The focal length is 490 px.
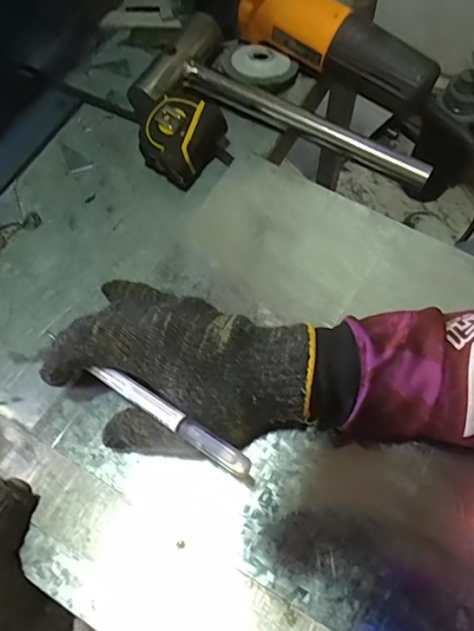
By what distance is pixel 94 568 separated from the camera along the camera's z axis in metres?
0.291

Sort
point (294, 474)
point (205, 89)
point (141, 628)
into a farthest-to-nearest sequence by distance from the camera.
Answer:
point (205, 89) → point (294, 474) → point (141, 628)

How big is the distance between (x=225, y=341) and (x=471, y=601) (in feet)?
0.720

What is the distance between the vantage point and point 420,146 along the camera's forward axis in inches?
39.82

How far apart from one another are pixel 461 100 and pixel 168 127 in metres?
0.620

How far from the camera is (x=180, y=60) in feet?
1.593

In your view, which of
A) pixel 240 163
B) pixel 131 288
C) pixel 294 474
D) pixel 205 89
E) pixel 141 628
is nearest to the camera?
pixel 141 628

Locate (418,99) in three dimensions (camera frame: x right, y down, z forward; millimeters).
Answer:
(168, -199, 453)

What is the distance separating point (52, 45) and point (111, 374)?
41.9cm

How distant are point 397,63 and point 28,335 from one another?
41.4 centimetres

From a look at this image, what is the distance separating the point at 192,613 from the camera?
0.283 m

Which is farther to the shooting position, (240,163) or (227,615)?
(240,163)

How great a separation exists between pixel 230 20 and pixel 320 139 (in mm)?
172

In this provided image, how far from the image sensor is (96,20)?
0.548 metres

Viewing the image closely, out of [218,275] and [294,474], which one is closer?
[294,474]

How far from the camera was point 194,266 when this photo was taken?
386 mm

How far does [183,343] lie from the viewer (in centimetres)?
28.2

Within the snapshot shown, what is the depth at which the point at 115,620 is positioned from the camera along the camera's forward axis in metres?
0.277

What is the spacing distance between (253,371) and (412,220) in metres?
0.909

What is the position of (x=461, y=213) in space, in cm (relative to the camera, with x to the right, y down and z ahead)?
(49.0, -22.3, 106.5)

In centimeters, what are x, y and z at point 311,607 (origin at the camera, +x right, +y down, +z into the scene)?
(4.4, 17.6, 28.5)

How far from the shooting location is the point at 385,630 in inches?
11.04

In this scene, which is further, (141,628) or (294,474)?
(294,474)
